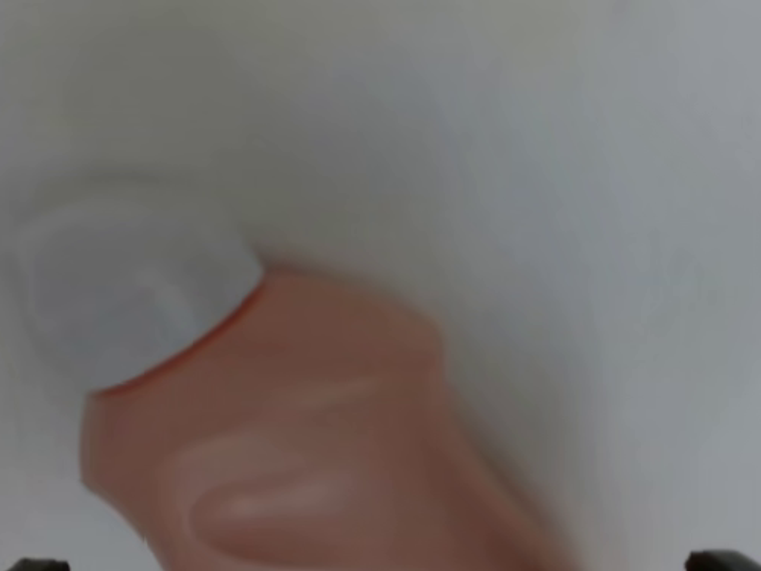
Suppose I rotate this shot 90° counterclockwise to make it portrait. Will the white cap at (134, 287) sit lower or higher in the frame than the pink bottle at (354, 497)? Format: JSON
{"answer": "lower"}

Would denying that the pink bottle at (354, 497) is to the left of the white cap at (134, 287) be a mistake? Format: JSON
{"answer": "no"}

